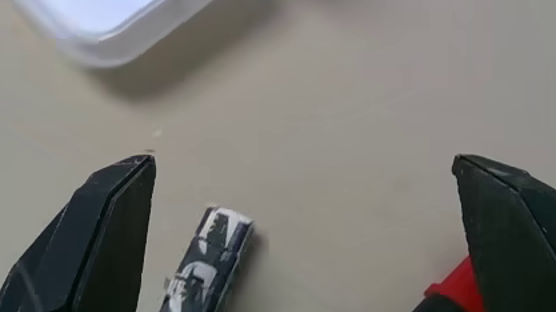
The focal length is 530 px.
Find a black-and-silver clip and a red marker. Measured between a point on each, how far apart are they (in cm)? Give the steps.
Black-and-silver clip: pixel (203, 270), depth ≈ 15.9 cm
Red marker: pixel (448, 292), depth ≈ 16.0 cm
Difference across the image ≈ 7.5 cm
Depth difference = 16.0 - 15.9 = 0.1 cm
Straight-line distance = √(difference across the image² + depth difference²) = √(7.5² + 0.1²) = 7.5 cm
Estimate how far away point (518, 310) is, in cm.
9.0
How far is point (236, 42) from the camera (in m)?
0.22
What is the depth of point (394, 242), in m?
0.18
